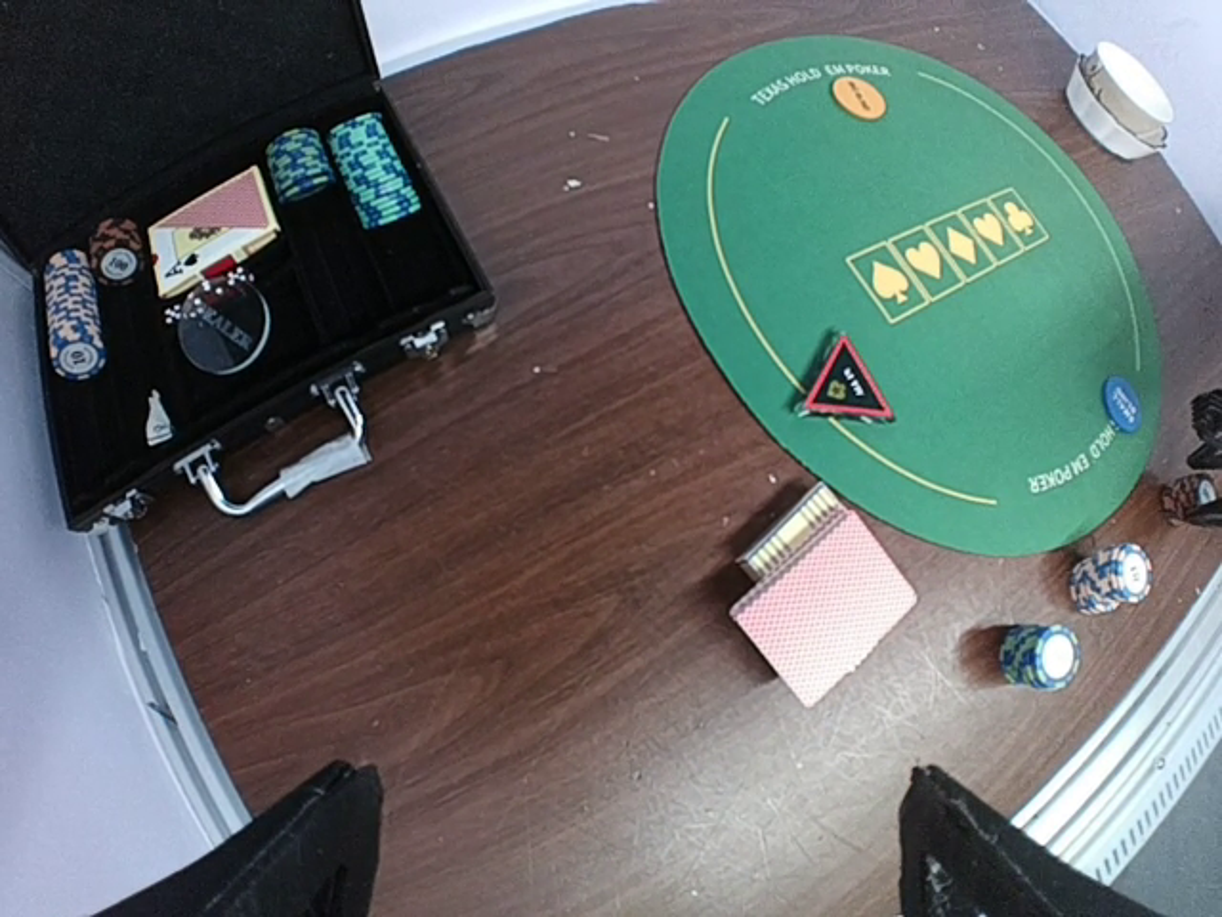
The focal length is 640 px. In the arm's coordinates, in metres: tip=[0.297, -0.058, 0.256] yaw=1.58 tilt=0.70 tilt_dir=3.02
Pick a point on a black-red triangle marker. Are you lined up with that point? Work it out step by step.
Black-red triangle marker: pixel (846, 390)
Spot straight below the gripper: (581, 696)
Offset right in the image ≈ 0.159 m
Offset up in the image ≈ 0.180 m
Image right, in the arm's axes = (cos(yaw), sin(yaw)) = (cos(1.58), sin(1.58)) = (-0.009, 1.000)
Image up, in the arm's axes = (-sin(yaw), cos(yaw)) = (-1.000, -0.009)
Move = offset right × image right + offset up × image up = 0.159 × (-0.009, 1.000) + 0.180 × (-1.000, -0.009) = (-0.181, 0.157) m
New position = tip + move = (0.297, -0.058) + (-0.181, 0.157) = (0.116, 0.099) m
Distance to move = √((-0.181)² + 0.157²) = 0.240 m
Lined up (within 0.02 m)? 0.240 ≥ 0.02, so no
